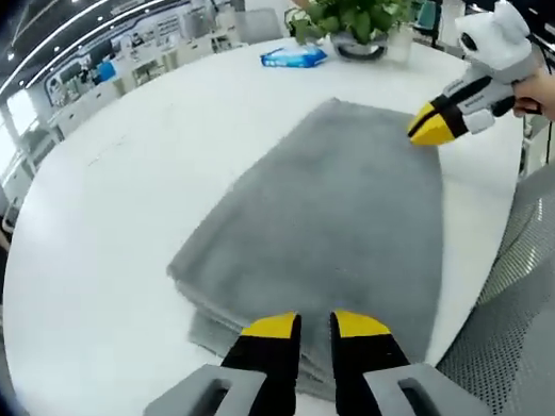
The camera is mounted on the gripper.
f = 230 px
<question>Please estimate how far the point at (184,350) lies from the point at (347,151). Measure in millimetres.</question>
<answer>238</answer>
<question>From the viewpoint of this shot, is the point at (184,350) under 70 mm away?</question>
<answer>no</answer>
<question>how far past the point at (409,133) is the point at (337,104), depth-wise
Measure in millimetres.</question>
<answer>82</answer>
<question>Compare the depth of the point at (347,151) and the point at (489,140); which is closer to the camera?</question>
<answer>point at (347,151)</answer>
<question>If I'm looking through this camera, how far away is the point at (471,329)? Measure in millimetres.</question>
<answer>106</answer>
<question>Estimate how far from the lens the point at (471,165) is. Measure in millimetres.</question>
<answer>221</answer>
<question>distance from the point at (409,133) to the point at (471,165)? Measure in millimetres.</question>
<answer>117</answer>
